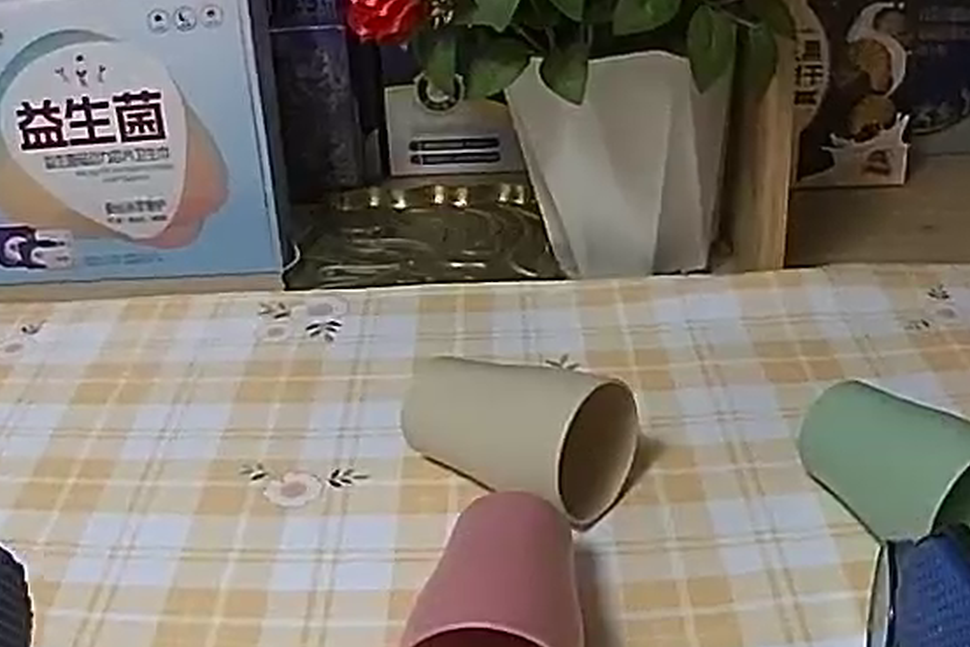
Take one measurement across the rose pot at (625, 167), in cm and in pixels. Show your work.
Physical size ~ 13.7 cm
Edges: (528, 173), (724, 156)
Size in the image = sqrt((724 - 528)**2 + (173 - 156)**2) = 197 px
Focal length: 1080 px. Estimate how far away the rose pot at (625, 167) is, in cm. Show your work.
Depth = focal length * physical size / size in the image = 1080 * 13.7 / 197 = 75.1 cm
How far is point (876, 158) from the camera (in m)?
0.91
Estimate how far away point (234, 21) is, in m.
0.75
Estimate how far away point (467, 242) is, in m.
0.87
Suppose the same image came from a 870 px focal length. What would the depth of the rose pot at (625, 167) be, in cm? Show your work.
Depth = focal length * physical size / size in the image = 870 * 13.7 / 197 = 60.5 cm
